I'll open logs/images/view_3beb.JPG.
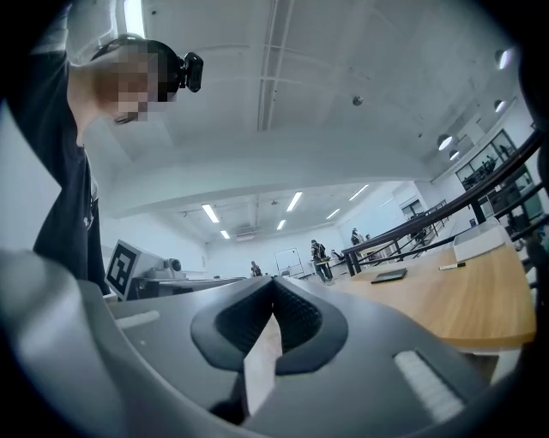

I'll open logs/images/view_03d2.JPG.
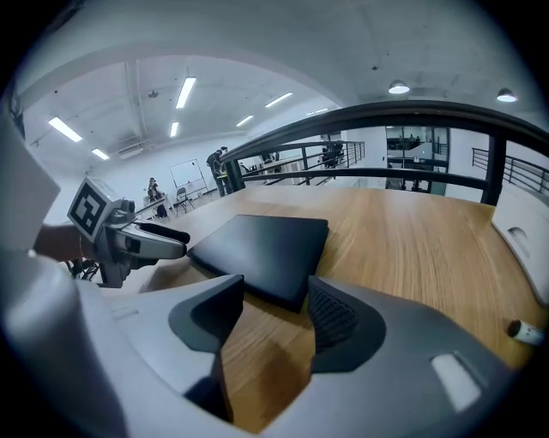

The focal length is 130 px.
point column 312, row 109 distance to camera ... 4.2 m
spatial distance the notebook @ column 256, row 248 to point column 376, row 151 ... 7.9 m
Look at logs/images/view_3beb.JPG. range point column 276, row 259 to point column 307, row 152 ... 5.3 m
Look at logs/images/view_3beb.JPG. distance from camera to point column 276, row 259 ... 6.2 m
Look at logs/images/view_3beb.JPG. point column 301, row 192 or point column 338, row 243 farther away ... Point column 338, row 243
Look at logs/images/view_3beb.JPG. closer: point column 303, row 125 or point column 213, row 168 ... Point column 213, row 168
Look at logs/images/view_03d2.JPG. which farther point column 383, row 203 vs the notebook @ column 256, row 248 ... Point column 383, row 203
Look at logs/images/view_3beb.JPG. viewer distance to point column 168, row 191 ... 1.6 m
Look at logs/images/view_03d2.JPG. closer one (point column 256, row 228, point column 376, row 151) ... Point column 256, row 228
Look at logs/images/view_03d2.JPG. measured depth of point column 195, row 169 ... 5.0 m
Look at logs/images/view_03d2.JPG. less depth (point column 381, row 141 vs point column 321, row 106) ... Point column 321, row 106
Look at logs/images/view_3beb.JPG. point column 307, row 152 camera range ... 2.3 m
